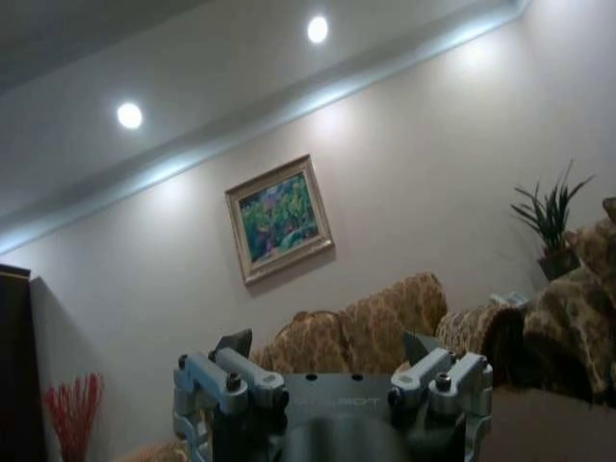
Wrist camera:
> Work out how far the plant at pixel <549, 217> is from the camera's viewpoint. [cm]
About 239cm.
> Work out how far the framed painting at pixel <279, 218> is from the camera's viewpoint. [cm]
About 278cm.
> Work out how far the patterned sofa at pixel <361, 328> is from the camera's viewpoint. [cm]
About 226cm.
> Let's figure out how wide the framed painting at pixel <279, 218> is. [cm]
About 82cm.
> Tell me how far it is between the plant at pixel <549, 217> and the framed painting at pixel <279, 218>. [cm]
About 216cm.
